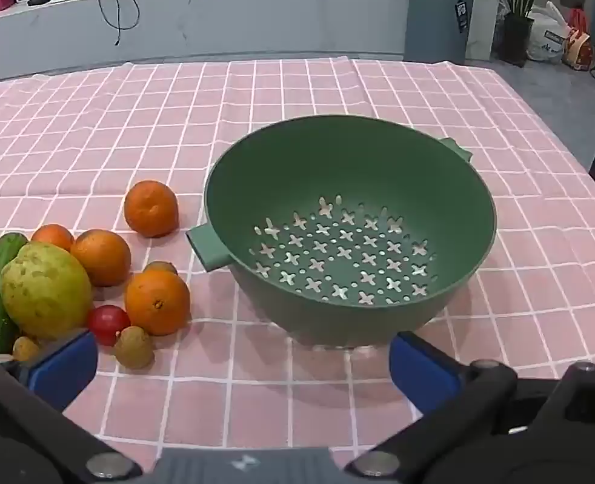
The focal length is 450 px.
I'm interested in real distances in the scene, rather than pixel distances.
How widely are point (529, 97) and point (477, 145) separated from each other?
1.384m

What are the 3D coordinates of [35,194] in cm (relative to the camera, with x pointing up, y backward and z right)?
(4.8, -40.8, -26.6)

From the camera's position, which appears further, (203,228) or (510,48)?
(510,48)

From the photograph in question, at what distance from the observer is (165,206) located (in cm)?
35.4

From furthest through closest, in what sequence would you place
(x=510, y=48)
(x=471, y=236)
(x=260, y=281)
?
(x=510, y=48)
(x=471, y=236)
(x=260, y=281)

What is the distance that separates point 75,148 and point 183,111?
0.141 meters

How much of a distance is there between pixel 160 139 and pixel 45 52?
1.582 metres

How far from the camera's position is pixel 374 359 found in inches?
11.54

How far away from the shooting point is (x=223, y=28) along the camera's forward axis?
1630 mm

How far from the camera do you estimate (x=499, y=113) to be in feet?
1.822

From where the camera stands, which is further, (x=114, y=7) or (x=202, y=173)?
(x=114, y=7)

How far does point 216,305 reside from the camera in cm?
32.1

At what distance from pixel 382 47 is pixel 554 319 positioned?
164.0 cm

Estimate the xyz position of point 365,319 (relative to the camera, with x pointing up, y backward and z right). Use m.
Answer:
(-0.041, -0.239, 0.037)

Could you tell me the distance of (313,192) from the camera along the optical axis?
390 millimetres

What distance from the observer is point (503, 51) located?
1790 mm

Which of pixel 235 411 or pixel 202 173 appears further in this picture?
pixel 202 173

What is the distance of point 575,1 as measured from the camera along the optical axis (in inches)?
70.15

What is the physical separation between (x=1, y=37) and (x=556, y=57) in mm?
2573

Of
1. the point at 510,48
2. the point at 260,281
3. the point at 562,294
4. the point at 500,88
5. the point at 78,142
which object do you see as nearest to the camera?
the point at 260,281

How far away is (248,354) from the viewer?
295 millimetres

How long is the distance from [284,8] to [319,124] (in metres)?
1.472

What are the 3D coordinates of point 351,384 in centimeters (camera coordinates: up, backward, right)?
(-9.1, -28.1, 3.6)
